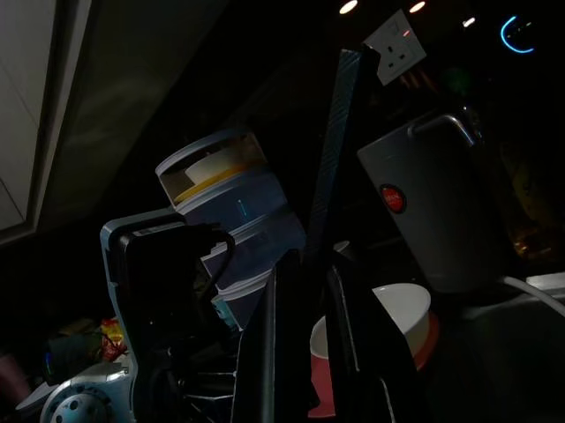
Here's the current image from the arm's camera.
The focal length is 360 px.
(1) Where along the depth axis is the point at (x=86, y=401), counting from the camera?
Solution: Approx. 23.3 cm.
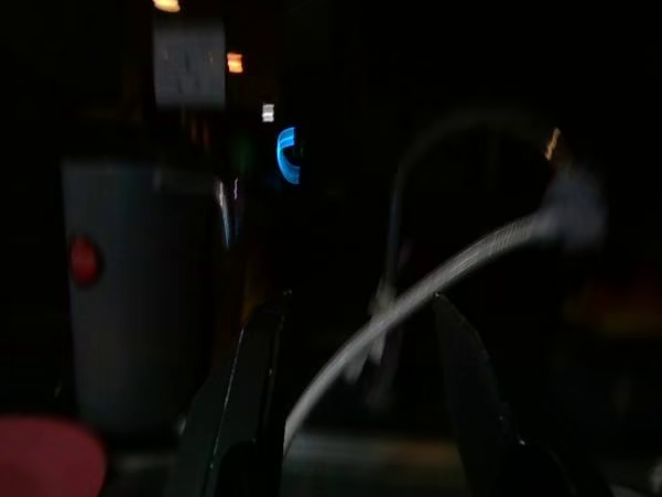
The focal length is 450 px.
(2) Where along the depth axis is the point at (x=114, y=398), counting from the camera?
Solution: Approx. 39.8 cm.
